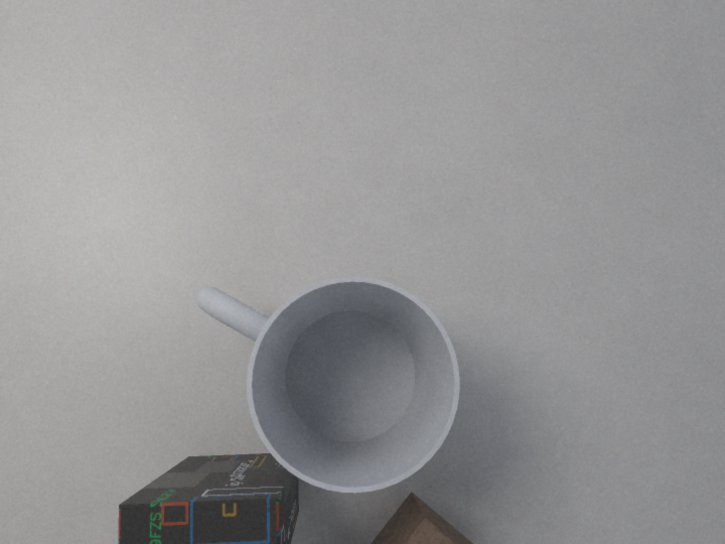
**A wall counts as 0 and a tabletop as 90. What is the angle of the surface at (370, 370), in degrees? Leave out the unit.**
90

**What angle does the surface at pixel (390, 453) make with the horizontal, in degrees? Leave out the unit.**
85

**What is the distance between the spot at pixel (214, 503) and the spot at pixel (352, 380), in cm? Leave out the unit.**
10.2

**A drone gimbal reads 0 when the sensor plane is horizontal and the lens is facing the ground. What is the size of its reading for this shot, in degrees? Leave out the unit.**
7

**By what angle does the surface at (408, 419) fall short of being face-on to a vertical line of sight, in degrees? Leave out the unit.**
82

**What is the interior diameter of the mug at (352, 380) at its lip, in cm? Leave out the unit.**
7.0

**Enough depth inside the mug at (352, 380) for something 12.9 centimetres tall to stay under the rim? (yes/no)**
No

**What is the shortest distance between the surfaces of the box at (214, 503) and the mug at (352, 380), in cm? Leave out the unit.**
0.5

